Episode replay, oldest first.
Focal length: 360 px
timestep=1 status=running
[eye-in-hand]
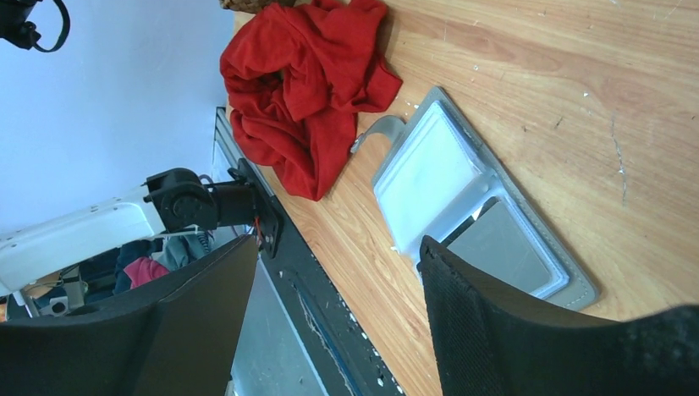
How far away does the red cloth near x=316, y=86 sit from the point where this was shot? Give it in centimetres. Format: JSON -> {"value_cm": 33.8}
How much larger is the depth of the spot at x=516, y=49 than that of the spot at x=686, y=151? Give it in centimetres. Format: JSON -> {"value_cm": 5.8}
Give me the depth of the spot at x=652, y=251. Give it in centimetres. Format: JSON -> {"value_cm": 15.4}
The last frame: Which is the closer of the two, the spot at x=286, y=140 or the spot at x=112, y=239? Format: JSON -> {"value": "spot at x=286, y=140"}
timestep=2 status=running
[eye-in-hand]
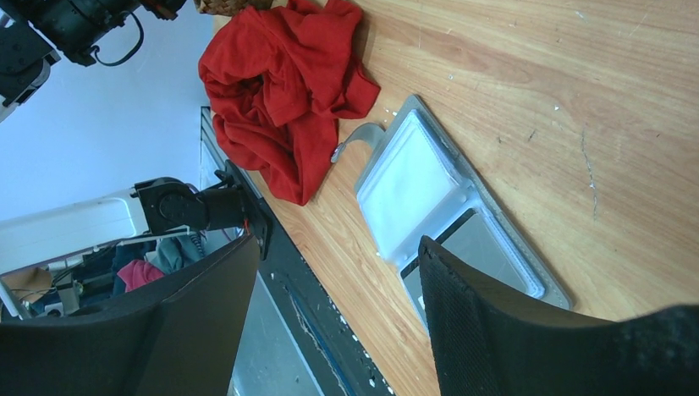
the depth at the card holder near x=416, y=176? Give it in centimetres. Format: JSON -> {"value_cm": 23.6}
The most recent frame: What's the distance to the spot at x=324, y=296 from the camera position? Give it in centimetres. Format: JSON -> {"value_cm": 39.8}
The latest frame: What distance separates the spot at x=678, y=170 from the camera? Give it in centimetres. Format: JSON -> {"value_cm": 13.8}
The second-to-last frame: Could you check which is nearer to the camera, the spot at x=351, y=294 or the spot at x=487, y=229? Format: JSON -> {"value": "spot at x=487, y=229"}
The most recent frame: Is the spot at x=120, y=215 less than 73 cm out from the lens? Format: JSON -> {"value": true}
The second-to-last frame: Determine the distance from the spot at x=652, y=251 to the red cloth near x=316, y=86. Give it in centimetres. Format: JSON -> {"value_cm": 27.6}
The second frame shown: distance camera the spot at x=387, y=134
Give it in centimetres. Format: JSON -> {"value_cm": 26.8}
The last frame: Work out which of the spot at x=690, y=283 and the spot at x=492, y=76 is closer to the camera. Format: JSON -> {"value": "spot at x=690, y=283"}
